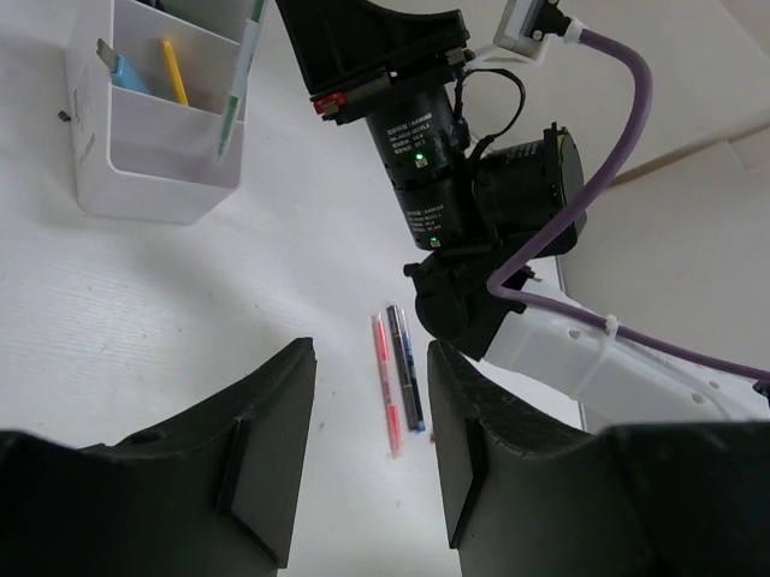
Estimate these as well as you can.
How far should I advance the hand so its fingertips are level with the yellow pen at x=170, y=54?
25.1 centimeters
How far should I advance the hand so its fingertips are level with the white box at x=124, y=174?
16.8 centimeters
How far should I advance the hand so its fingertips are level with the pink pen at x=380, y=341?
20.5 centimeters
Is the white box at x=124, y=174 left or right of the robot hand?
Left
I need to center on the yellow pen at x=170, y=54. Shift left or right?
Left
